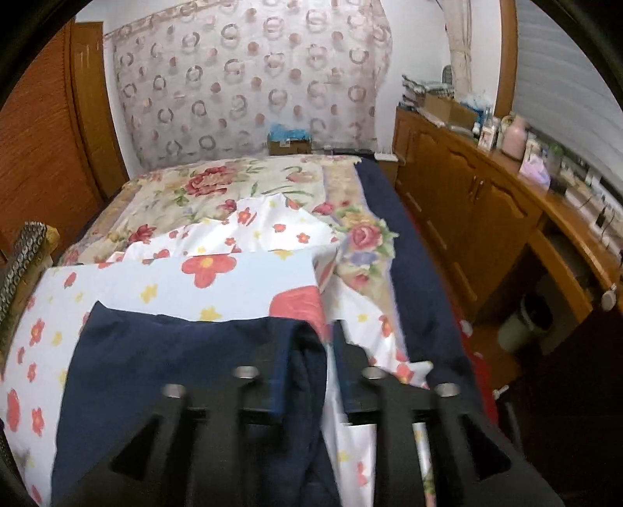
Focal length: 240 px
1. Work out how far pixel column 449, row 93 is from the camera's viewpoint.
46 inches.
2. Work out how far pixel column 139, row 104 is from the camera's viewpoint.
51 inches.
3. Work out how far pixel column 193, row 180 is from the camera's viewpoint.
39 inches.
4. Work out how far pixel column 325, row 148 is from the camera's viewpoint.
68 inches.
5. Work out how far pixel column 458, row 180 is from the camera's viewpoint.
41 inches.
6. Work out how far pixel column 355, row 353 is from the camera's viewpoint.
4 inches.
